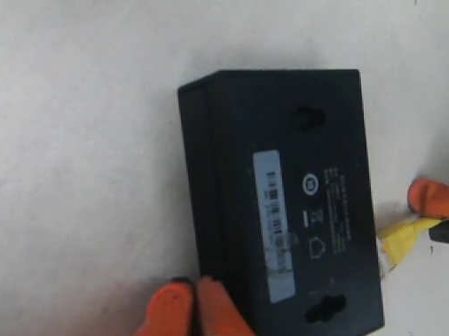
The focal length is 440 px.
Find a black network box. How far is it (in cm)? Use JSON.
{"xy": [275, 144], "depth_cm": 11.6}
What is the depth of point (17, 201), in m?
0.105
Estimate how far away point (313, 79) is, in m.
0.124
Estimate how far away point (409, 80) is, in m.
0.195
